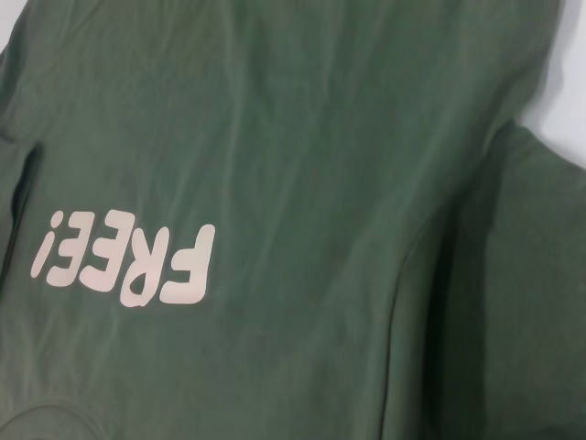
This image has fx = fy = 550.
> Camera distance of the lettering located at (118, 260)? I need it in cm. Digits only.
35.1
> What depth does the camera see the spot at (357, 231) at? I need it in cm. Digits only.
26.0
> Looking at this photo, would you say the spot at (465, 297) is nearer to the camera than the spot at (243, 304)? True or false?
True
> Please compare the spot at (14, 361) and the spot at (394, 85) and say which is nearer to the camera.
spot at (394, 85)
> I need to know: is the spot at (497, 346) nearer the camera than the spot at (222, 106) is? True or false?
True
